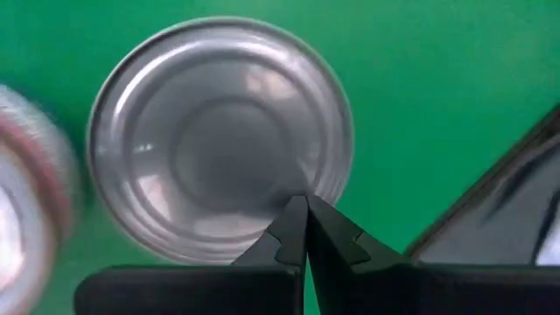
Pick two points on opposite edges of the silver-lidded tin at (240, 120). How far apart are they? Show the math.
Physical size ≈ 10.4 cm
Endpoints: (103, 199), (330, 69)
Size in pixels = √((330 − 103)² + (199 − 69)²) = 262 px
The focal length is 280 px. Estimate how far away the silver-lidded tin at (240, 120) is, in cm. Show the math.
Depth = focal length × physical size ÷ size in pixels = 280 × 10.4 ÷ 262 = 11.1 cm
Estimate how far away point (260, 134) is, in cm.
11.4
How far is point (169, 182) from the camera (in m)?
0.113
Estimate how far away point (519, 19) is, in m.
0.130
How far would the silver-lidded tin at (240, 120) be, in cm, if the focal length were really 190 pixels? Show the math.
Depth = focal length × physical size ÷ size in pixels = 190 × 10.4 ÷ 262 = 7.5 cm
